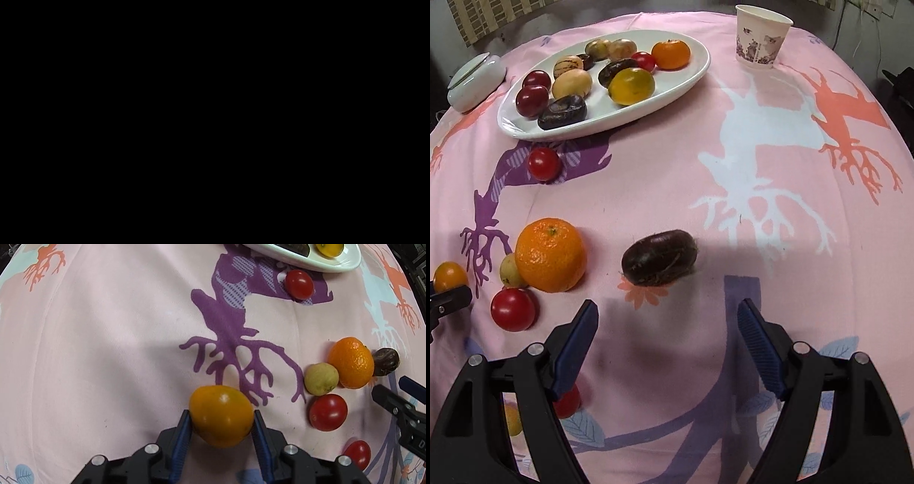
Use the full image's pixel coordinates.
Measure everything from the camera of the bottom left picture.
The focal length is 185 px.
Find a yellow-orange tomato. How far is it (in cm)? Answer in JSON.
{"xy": [220, 416], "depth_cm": 9.6}
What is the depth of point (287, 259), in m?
0.146
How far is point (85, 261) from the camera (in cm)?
13.9
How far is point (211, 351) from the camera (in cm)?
13.9
